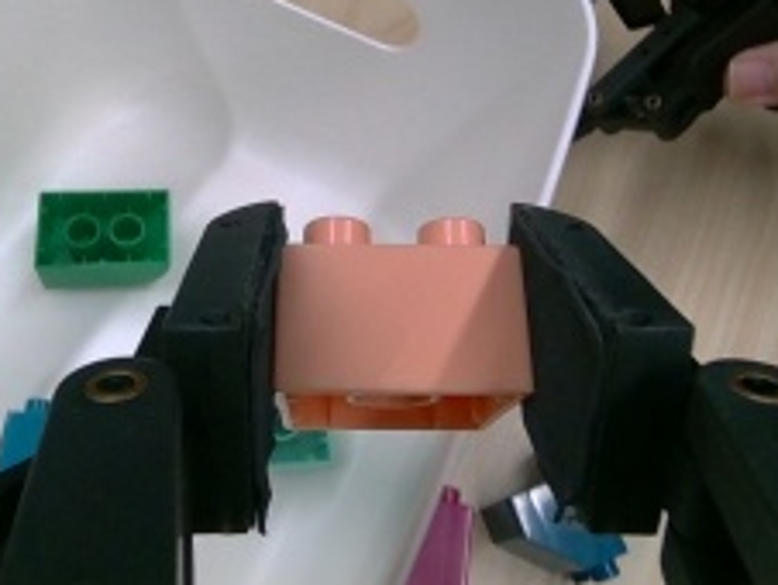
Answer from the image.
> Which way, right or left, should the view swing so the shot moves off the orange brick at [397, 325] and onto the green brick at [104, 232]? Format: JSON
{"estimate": "left"}
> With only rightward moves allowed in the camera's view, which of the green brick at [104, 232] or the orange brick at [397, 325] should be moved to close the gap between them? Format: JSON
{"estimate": "the green brick"}
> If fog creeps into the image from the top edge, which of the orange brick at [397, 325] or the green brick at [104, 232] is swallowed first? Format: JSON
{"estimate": "the green brick"}
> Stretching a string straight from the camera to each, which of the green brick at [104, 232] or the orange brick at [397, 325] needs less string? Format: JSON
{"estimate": "the orange brick"}
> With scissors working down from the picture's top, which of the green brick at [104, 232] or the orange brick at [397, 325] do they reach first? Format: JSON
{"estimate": "the green brick"}
